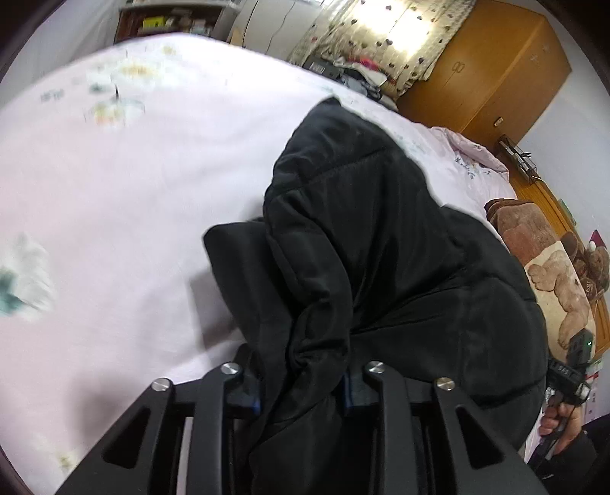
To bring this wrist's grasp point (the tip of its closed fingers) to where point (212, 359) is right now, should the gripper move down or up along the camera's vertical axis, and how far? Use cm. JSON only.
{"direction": "down", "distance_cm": 2.2}

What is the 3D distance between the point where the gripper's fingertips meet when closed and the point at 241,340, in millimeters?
38

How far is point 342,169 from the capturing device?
5.25 inches

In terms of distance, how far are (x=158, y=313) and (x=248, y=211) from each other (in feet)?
0.372

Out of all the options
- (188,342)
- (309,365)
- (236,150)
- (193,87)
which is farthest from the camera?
(193,87)

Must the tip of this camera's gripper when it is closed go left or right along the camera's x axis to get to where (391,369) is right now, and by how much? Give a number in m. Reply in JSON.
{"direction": "right", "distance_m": 0.034}

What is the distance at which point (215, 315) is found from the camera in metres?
0.134

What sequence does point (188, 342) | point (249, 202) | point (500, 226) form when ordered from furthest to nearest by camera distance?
point (500, 226) > point (249, 202) > point (188, 342)

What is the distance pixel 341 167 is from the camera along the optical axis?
0.134m

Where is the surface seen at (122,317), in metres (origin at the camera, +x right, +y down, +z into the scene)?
(-0.103, 0.033, 0.103)

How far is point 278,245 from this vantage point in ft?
0.386

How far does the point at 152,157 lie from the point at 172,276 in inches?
4.85

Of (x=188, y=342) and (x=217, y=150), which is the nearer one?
(x=188, y=342)

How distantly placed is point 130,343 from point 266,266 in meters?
0.091

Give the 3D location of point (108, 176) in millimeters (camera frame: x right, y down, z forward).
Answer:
(-159, -70, 135)

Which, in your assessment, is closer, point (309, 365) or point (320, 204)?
point (309, 365)

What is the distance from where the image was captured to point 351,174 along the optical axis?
133mm

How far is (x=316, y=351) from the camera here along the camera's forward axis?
0.101 meters

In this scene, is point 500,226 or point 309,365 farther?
point 500,226

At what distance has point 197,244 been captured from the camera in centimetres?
15.2

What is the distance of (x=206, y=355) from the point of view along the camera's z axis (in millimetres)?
119

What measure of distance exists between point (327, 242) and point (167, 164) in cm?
16.2

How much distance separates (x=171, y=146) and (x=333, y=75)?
1481 millimetres

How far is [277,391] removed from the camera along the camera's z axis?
0.092 m

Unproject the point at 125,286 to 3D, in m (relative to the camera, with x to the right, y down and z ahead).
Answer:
(-0.106, 0.015, 0.112)

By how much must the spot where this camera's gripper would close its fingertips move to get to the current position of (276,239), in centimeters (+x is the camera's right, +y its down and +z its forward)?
(-1.2, -4.6, -1.2)

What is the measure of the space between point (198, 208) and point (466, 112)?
1566 millimetres
